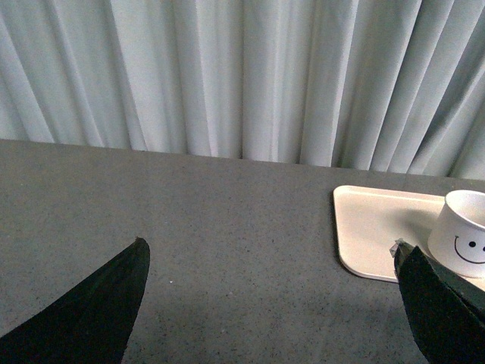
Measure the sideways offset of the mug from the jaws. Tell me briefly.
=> 255mm to the right, approximately.
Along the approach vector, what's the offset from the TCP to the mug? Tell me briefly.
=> 208mm.
